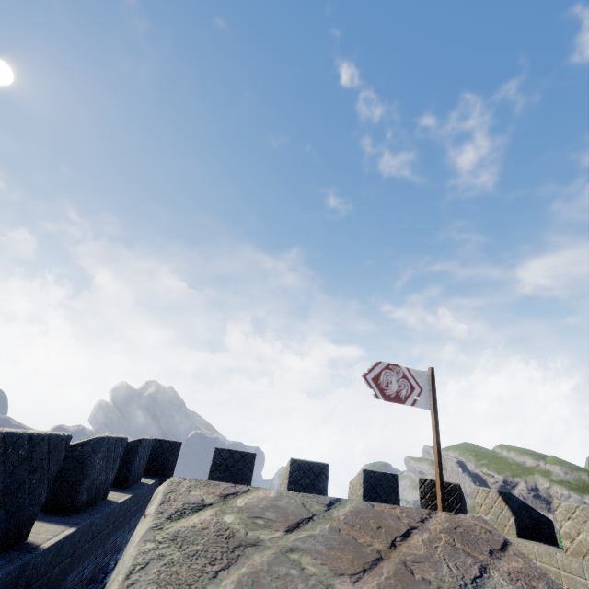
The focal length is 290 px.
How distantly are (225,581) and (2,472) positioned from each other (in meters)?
2.89

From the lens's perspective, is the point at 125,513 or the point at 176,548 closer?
the point at 176,548

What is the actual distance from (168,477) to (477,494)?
930 centimetres

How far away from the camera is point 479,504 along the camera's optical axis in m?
8.69

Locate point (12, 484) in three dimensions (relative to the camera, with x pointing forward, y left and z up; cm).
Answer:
(256, 245, -165)

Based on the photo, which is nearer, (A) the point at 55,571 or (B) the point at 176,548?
(B) the point at 176,548

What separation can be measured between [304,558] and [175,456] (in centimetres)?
1027

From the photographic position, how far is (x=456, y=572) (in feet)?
2.94

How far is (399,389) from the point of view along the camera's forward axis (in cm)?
1077

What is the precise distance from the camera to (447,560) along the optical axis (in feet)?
3.09

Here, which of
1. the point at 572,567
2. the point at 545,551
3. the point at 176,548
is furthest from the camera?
the point at 545,551

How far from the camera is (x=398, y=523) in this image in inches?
42.6

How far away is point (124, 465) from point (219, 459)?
350 cm

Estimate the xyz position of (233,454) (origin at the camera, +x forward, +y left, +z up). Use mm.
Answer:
(9414, 1956, -5104)

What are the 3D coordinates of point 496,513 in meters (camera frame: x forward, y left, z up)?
(8.14, -5.58, -6.04)

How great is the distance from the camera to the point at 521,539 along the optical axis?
7.32 m

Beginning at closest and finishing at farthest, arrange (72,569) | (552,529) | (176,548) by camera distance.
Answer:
(176,548), (72,569), (552,529)

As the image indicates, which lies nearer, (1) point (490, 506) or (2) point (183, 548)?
(2) point (183, 548)

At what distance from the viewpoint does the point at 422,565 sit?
898mm

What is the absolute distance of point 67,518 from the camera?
12.5 ft

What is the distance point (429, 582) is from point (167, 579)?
0.72 m

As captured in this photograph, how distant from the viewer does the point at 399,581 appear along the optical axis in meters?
0.82

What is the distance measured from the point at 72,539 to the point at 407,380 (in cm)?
1020
